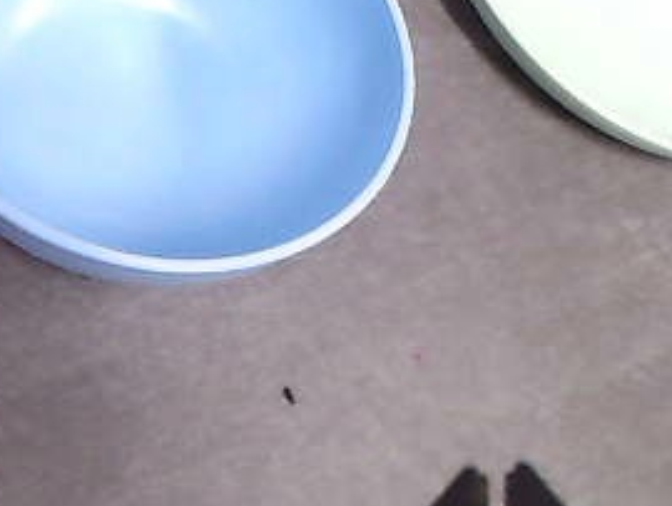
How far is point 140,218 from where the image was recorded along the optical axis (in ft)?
1.071

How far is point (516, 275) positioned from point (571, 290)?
2.1 centimetres

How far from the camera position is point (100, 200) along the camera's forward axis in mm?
326

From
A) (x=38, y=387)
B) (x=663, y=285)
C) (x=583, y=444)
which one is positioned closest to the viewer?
(x=38, y=387)

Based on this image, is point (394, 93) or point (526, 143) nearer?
point (394, 93)

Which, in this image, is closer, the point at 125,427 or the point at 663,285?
the point at 125,427

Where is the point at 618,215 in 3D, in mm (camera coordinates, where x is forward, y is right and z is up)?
(401, 102, 14)

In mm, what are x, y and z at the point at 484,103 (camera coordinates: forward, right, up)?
(400, 53, 54)

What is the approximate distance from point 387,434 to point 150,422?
0.068 meters

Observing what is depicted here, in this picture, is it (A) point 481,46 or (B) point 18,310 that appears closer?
(B) point 18,310

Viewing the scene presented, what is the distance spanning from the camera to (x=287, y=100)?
0.348 meters

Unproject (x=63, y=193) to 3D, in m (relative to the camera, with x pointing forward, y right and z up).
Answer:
(0.323, -0.073, 0.017)

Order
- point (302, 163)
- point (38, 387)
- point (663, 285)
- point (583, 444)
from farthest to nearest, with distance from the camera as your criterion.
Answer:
point (663, 285), point (583, 444), point (302, 163), point (38, 387)

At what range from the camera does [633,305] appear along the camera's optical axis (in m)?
0.388

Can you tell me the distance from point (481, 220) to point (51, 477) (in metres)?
0.158

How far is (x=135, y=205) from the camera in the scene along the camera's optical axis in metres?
0.329

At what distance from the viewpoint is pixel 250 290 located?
34.4 cm

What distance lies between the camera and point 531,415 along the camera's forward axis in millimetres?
358

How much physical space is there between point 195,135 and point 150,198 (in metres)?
0.025

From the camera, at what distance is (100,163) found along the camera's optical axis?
332mm

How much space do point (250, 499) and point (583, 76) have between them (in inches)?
7.86

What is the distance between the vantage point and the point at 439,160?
1.260 ft

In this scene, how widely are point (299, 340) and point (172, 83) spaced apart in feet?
0.282
